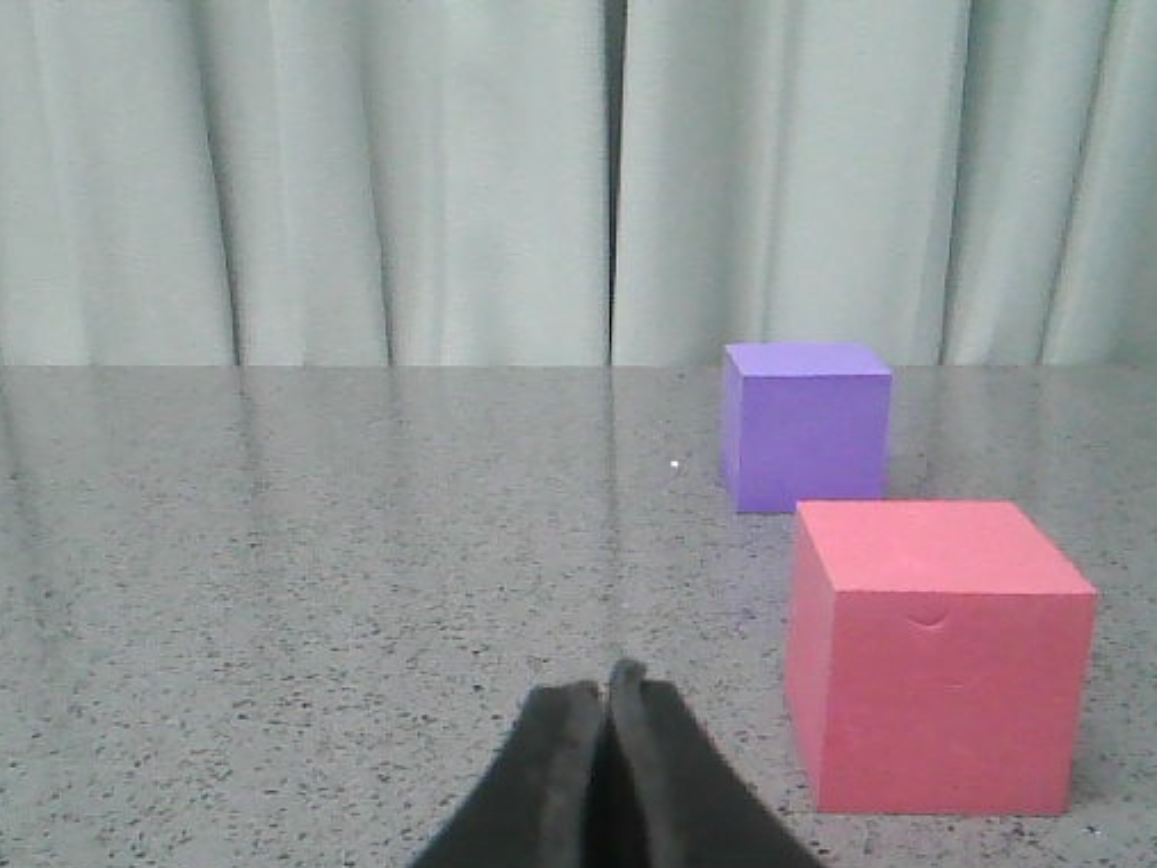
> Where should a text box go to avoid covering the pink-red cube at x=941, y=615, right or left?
left
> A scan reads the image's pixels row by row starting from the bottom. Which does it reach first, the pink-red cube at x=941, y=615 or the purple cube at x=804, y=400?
the pink-red cube
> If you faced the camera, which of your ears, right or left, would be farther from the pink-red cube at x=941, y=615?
right
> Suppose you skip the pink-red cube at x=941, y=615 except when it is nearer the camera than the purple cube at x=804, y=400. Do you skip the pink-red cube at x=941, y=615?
no
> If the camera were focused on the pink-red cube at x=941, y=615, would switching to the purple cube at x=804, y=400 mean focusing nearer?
no
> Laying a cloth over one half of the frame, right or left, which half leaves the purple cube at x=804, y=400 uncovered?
left
